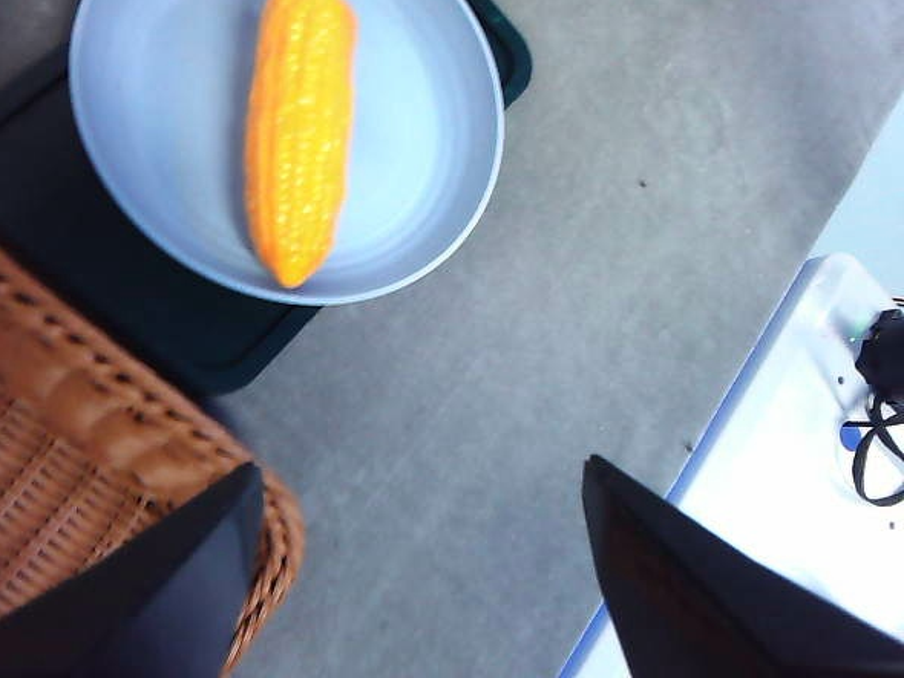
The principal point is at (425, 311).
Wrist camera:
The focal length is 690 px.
> How would the fingertips need to move, in centimetres along the camera axes x right, y down, z forward, to reach the corn? Give x, y, z.
(-5.7, -11.0, 18.2)
